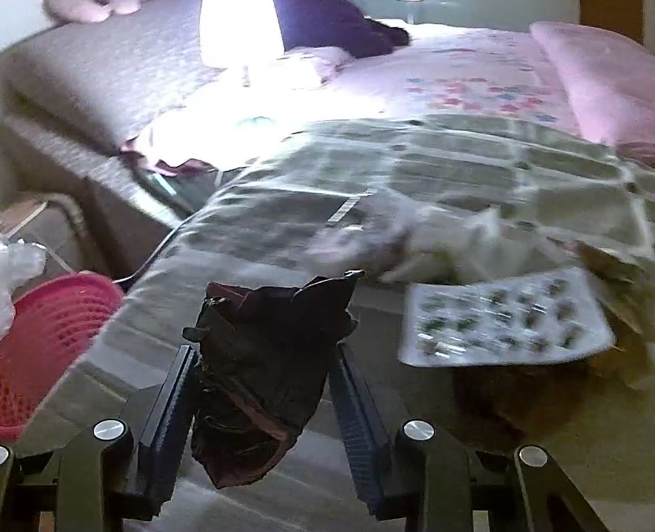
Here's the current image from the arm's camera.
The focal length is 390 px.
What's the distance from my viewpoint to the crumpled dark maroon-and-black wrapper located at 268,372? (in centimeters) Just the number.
10.5
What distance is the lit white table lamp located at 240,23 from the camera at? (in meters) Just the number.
0.675
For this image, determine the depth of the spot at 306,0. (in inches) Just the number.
50.7
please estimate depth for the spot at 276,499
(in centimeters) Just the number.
15.1
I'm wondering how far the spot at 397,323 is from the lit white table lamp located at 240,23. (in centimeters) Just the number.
72.0
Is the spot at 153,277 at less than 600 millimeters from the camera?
Yes.
